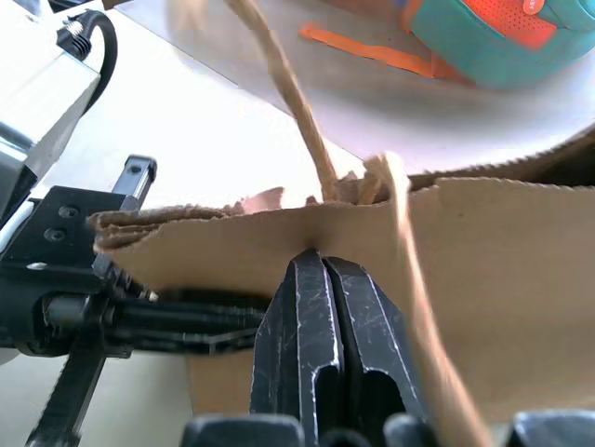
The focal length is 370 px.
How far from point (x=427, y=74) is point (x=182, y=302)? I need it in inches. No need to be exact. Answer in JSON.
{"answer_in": 12}
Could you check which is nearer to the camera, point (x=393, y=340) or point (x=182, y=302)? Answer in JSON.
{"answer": "point (x=393, y=340)"}
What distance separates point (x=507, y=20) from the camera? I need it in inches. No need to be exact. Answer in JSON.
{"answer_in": 11}
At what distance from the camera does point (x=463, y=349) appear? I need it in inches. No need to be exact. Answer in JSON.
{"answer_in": 6}
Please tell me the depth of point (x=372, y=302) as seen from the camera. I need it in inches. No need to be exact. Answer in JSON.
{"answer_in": 3}
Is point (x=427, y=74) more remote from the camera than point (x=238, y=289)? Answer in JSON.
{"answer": true}
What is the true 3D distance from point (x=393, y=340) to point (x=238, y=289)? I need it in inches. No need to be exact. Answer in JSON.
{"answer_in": 3}
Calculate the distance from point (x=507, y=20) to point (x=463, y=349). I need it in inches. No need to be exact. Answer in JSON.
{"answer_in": 10}
